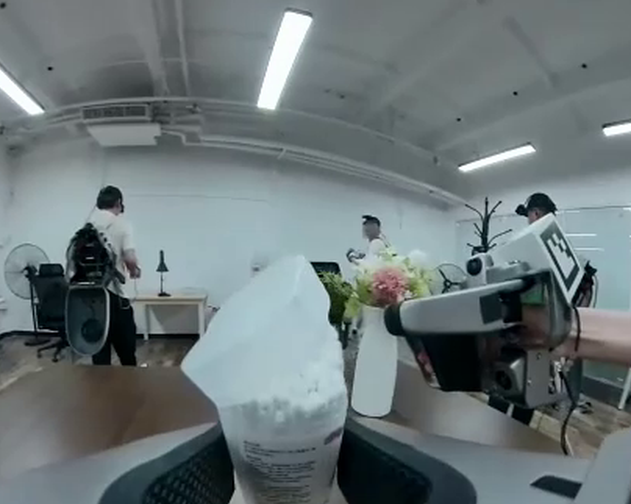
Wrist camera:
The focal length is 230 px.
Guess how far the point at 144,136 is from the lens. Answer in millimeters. 2528 millimeters
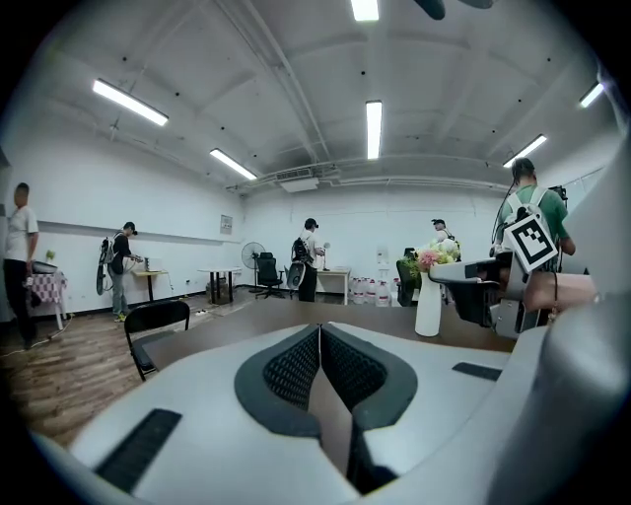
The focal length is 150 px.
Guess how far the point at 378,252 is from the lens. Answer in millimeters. 3233 millimeters
